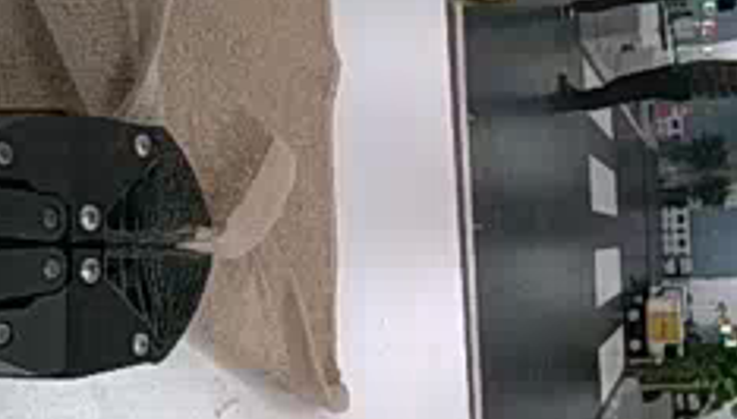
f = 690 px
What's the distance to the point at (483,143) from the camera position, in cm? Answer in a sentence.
Along the camera's viewing axis, the point at (483,143) is 346.2 centimeters out.

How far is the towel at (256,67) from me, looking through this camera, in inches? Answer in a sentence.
The towel at (256,67) appears at a camera distance of 13.9 inches.

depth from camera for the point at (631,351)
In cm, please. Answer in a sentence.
In camera coordinates, the point at (631,351) has a depth of 820.5 centimeters.

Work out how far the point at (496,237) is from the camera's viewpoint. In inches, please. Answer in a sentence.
The point at (496,237) has a depth from the camera of 140.2 inches.

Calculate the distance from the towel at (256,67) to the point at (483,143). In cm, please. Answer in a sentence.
The vector from the towel at (256,67) to the point at (483,143) has a length of 318.5 centimeters.

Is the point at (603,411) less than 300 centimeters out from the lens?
no

